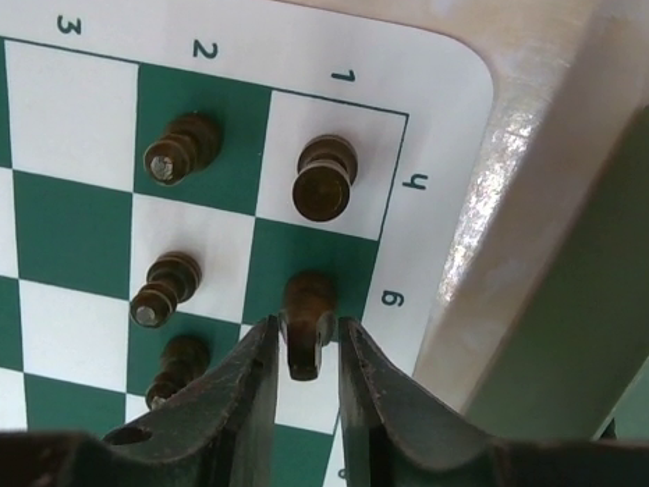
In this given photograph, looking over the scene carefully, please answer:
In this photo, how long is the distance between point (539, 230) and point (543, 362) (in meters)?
0.038

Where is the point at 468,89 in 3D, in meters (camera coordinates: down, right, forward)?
(-0.040, 0.038, 0.143)

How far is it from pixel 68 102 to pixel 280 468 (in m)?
0.141

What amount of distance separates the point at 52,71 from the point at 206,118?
0.044m

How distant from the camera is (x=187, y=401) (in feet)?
0.281

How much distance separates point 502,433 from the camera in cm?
15.1

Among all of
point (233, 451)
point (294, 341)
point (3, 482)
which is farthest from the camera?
point (294, 341)

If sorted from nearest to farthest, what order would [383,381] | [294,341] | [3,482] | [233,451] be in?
[3,482]
[233,451]
[383,381]
[294,341]

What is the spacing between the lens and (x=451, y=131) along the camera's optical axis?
5.82 inches

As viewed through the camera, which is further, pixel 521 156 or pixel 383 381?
pixel 521 156

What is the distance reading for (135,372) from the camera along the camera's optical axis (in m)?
0.185

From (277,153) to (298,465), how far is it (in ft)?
0.373

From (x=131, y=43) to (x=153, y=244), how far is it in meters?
0.058

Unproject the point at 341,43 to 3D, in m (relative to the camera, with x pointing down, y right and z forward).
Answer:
(-0.052, 0.005, 0.141)

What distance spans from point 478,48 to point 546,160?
3.6 centimetres

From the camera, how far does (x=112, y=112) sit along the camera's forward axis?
152 mm

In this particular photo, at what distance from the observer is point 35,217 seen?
16.6 cm

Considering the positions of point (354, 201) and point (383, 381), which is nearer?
point (383, 381)

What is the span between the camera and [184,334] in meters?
0.178

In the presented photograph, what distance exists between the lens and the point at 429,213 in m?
0.157

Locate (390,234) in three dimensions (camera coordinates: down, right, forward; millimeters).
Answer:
(-3, 19, 160)

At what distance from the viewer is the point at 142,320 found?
14.7cm

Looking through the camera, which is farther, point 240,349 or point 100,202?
point 100,202
